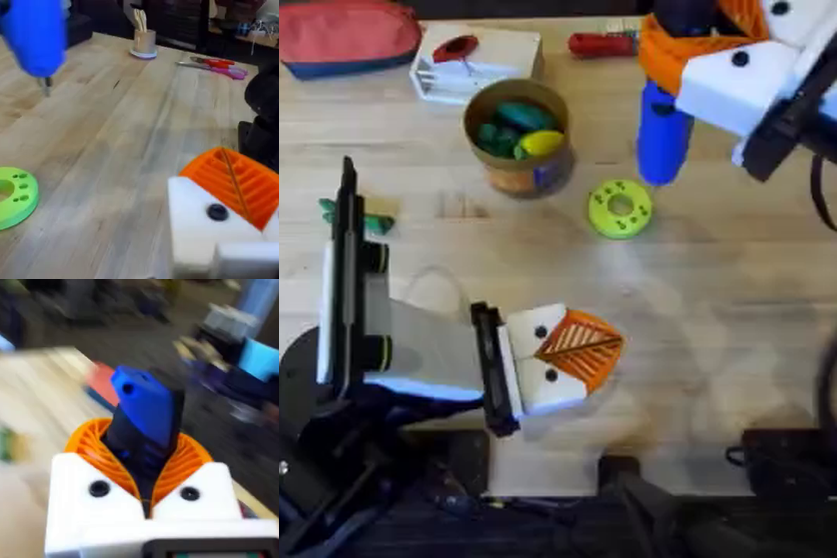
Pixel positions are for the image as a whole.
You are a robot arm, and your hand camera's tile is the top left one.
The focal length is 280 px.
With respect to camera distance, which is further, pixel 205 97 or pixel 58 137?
pixel 205 97

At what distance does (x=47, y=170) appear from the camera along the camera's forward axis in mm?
402

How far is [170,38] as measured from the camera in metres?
1.825

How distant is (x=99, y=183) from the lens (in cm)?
38.9

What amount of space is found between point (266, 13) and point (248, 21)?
14.2 cm

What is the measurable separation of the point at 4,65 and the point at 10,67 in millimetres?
16

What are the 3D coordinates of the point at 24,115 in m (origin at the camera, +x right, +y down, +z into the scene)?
(-0.201, -0.043, 0.506)

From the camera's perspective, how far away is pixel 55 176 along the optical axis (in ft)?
1.290

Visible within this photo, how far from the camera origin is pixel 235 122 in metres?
0.564

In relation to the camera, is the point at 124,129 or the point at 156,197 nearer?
the point at 156,197

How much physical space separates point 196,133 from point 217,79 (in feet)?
0.939

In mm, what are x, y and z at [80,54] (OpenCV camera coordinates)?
(-156, -228, 772)

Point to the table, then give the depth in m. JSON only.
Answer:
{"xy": [109, 133], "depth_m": 0.490}

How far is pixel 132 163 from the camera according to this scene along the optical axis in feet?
1.409

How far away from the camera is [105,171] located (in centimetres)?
41.0

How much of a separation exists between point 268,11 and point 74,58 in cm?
156.3

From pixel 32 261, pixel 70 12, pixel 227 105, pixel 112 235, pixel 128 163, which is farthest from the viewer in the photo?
pixel 70 12

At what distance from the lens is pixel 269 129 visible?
0.430m
